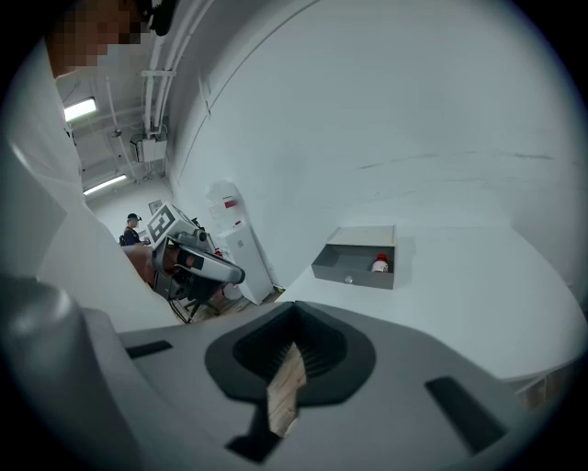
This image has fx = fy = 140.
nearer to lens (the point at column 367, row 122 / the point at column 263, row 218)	point at column 367, row 122
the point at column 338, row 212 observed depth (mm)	644
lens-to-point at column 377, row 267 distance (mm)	285
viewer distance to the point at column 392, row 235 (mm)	344
